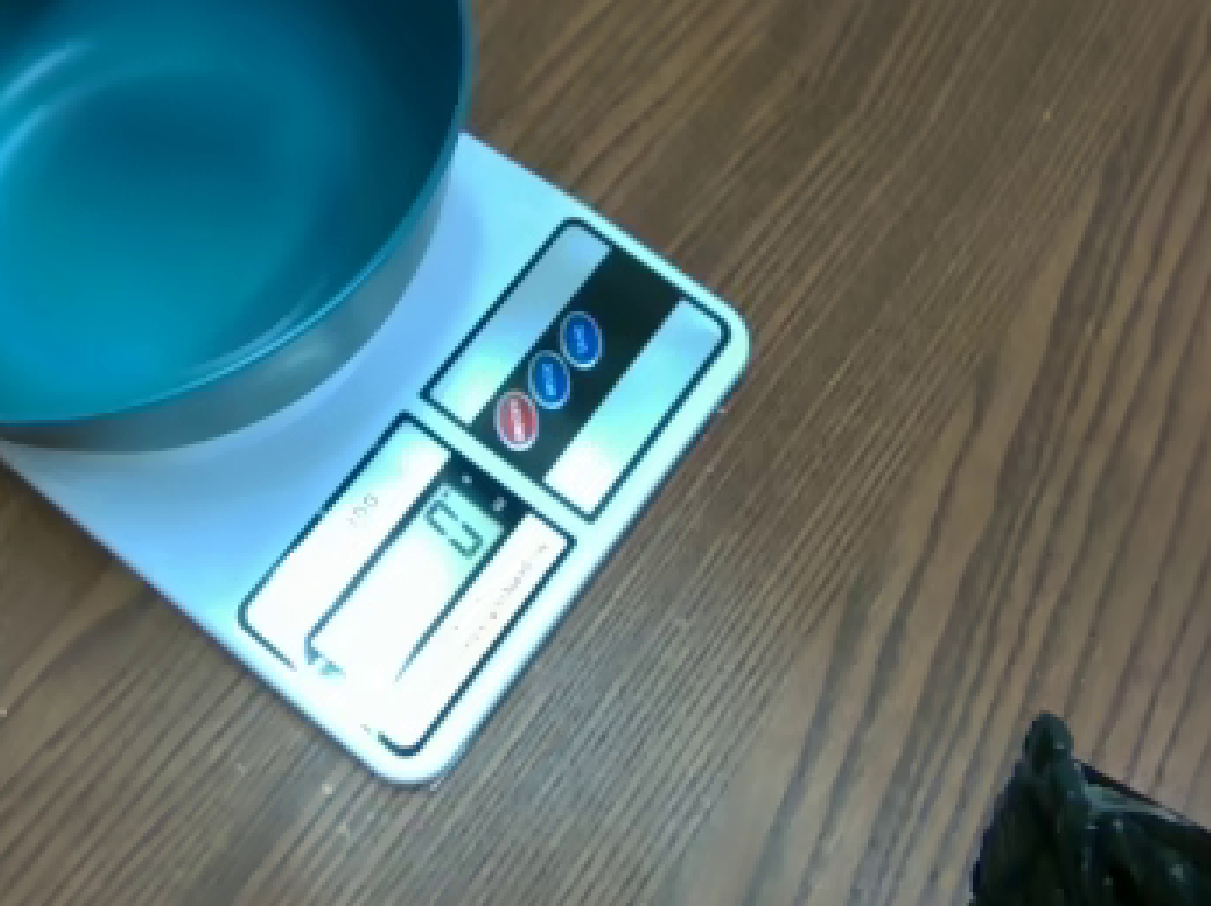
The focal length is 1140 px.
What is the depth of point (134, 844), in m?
0.277
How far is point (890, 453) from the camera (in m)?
0.306
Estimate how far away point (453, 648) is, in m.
0.276
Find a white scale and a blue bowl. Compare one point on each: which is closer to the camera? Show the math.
White scale: pixel (376, 536), depth ~ 28.5 cm
Blue bowl: pixel (89, 124), depth ~ 31.4 cm
Compare the depths: 28.5 < 31.4
Closer to the camera: white scale
